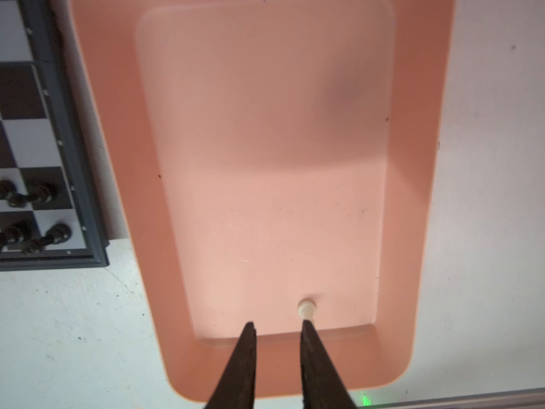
Camera-wise, point <404, 136> or the white pawn seen at <306, 307>, which is closer? point <404, 136>
Let me know whether point <12, 43> is farther from the camera than 10 centimeters. yes
Please tell me the depth of the pink tray seen at <417, 212> as seen from the camera. (Unit: centimetres) Digits only. 14.8
